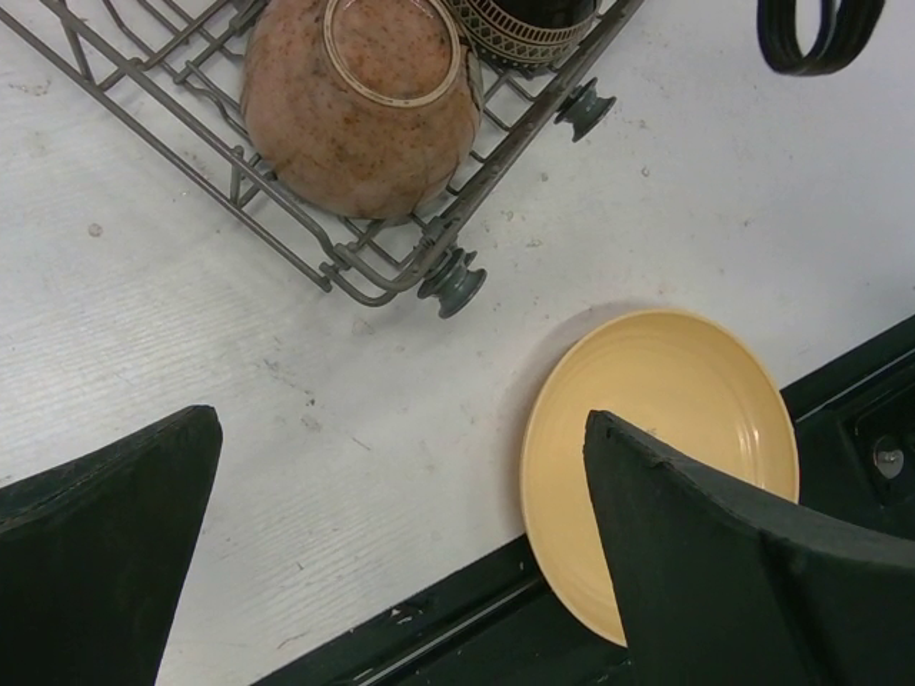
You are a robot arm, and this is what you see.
Which side of the dish rack at <177, 65> would you tap to send it away from the middle of the picture, right or left? Return JSON.
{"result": "right"}
If this photo were mirrored left to right, would the part of the cream-yellow plate at <662, 370> end up on the right half? Return JSON.
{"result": "no"}
